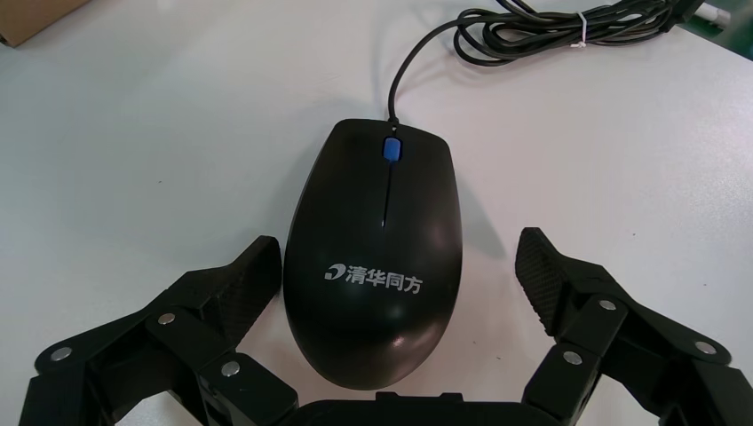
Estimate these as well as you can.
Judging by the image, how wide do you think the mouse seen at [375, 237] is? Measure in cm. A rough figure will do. 6 cm
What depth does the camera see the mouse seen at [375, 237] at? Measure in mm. 122 mm
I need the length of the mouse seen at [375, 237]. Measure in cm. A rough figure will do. 10 cm
